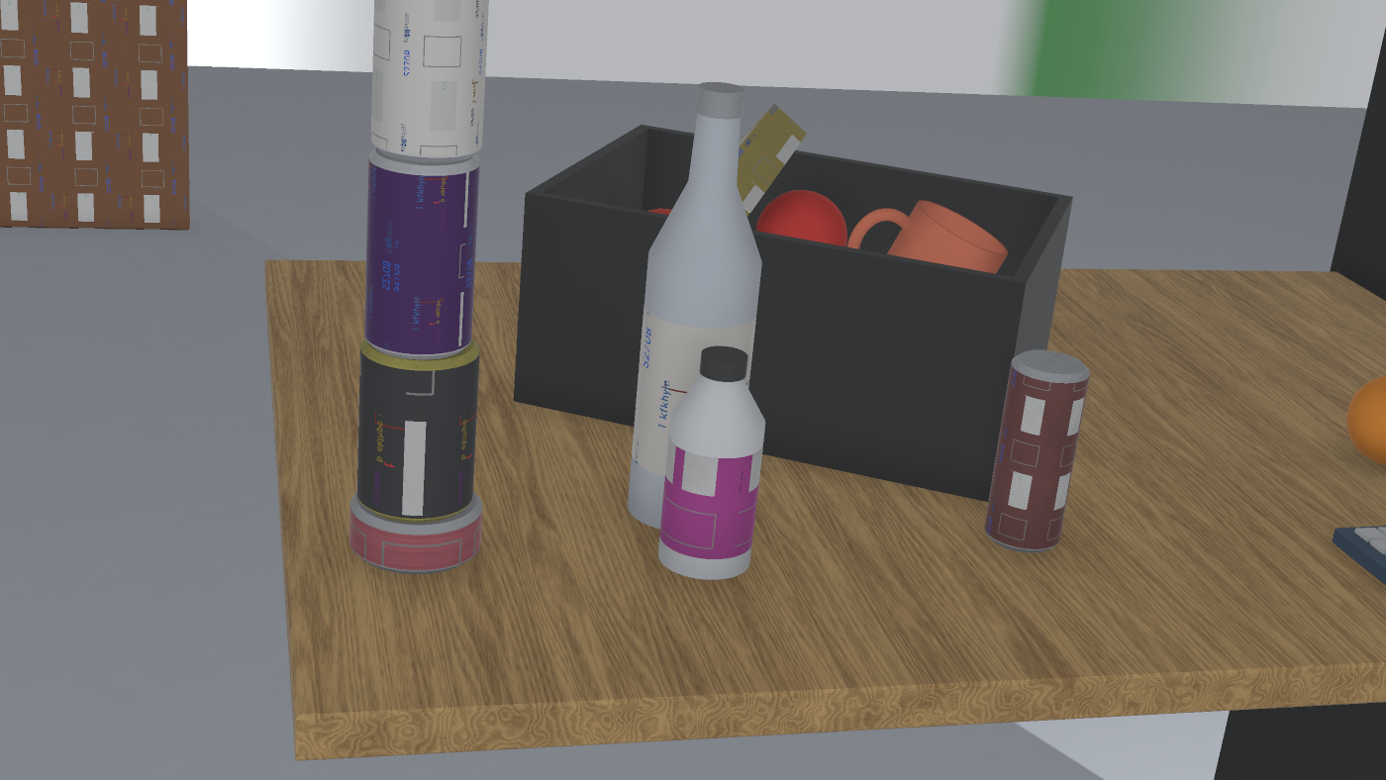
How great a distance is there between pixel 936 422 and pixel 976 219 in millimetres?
265

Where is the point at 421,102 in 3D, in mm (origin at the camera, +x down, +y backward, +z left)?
(-166, -1065, 157)

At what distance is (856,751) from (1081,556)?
1.196 metres

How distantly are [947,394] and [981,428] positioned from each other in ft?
0.113

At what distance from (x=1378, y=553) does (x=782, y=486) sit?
422 millimetres

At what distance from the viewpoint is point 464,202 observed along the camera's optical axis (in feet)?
3.593

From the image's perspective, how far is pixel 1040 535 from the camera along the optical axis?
1272mm

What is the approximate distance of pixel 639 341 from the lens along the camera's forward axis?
1400mm

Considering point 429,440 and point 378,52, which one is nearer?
point 378,52

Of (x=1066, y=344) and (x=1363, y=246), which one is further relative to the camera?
(x=1363, y=246)

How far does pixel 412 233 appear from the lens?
42.81 inches

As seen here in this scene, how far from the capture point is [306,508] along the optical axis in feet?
4.086

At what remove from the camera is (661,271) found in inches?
47.43

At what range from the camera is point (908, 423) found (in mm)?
1353

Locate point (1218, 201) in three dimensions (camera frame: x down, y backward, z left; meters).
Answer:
(-0.538, -5.255, -1.498)

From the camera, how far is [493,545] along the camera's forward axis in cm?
121.9

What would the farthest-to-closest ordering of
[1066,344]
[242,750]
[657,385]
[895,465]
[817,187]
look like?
1. [242,750]
2. [1066,344]
3. [817,187]
4. [895,465]
5. [657,385]
